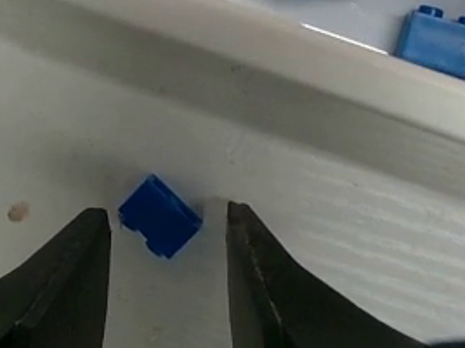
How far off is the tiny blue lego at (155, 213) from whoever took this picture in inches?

6 inches

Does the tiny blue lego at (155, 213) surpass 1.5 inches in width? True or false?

false

